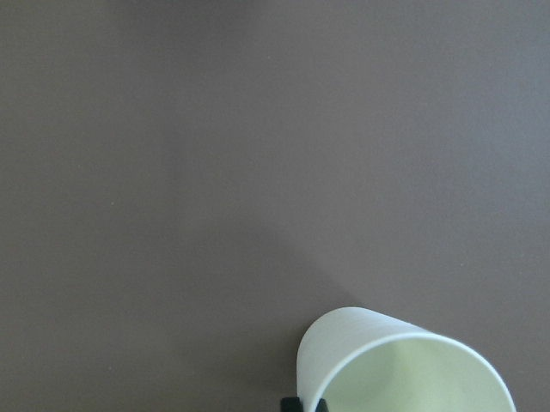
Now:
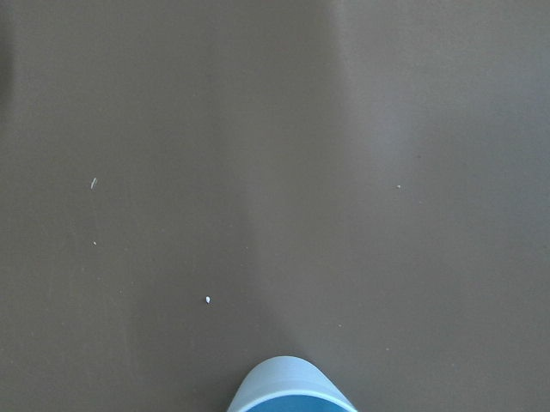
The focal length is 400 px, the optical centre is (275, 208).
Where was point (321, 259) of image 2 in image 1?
out of view
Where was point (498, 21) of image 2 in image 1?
out of view
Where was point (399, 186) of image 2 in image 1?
out of view
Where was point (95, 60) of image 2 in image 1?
out of view
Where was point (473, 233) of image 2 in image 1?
out of view
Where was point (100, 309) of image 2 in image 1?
out of view
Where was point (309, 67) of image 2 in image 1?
out of view
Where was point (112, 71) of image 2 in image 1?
out of view
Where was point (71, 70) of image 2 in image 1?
out of view
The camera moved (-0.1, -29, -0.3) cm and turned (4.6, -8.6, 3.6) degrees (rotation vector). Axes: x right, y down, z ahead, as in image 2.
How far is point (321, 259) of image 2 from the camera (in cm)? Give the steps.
Same point in image 1: out of view, so can't triangulate
Estimated depth ~ 24.1 cm
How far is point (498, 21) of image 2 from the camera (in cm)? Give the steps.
Same point in image 1: out of view, so can't triangulate
Estimated depth ~ 25.8 cm
